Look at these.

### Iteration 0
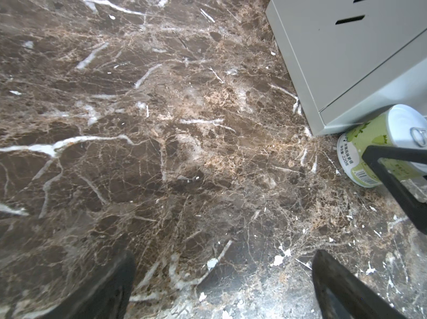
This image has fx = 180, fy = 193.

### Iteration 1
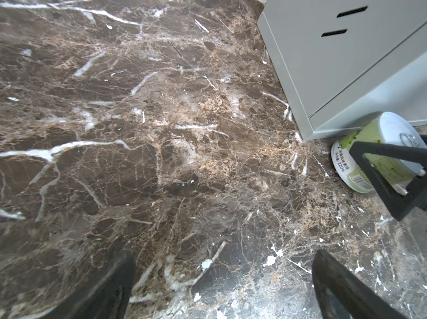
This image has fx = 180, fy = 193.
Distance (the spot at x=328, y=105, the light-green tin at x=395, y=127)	8 centimeters
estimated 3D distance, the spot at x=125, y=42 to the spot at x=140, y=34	2 centimeters
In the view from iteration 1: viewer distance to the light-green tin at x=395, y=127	19 centimeters
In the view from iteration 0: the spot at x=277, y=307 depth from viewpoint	15 centimeters
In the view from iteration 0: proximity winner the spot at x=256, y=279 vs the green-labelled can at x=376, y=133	The spot at x=256, y=279
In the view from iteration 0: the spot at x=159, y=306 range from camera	14 centimeters
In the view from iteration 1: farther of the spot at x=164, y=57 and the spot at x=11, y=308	The spot at x=164, y=57
